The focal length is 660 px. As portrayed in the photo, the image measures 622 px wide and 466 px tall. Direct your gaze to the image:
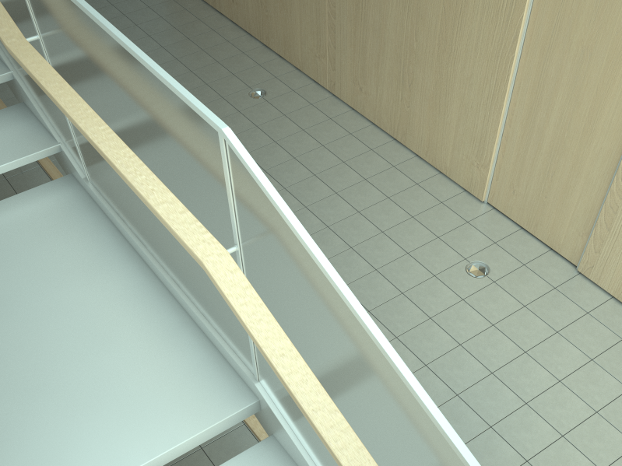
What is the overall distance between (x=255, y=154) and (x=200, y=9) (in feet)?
9.96

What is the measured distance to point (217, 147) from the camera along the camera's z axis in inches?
73.0

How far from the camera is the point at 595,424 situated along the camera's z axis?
4.12 metres

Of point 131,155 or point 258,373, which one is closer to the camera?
point 131,155

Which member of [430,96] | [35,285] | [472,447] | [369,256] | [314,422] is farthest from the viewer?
[430,96]

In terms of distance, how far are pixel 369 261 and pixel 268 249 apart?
3594 mm

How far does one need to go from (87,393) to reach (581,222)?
394 centimetres

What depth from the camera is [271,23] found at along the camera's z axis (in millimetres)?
7828

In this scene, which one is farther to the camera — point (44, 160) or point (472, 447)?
point (44, 160)

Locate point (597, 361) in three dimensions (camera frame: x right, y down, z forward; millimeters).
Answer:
(1999, 870, 4534)

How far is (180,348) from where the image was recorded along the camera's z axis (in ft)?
8.66

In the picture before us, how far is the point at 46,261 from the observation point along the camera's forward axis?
10.0 ft

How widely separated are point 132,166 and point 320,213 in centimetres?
373

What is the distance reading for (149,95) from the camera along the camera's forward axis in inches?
84.1

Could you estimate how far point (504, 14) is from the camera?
5115mm

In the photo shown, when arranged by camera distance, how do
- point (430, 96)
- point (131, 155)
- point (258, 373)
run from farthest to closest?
point (430, 96)
point (258, 373)
point (131, 155)

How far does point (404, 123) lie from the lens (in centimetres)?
646

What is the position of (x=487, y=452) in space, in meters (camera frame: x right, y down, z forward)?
(1.12, 1.35, 3.97)

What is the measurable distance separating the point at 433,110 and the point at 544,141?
1160mm

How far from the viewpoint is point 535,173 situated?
5336 millimetres

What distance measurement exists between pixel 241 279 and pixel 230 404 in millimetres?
783

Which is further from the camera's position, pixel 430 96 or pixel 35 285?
pixel 430 96

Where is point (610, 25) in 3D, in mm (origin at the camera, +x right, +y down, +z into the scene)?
(1813, -1203, 4476)
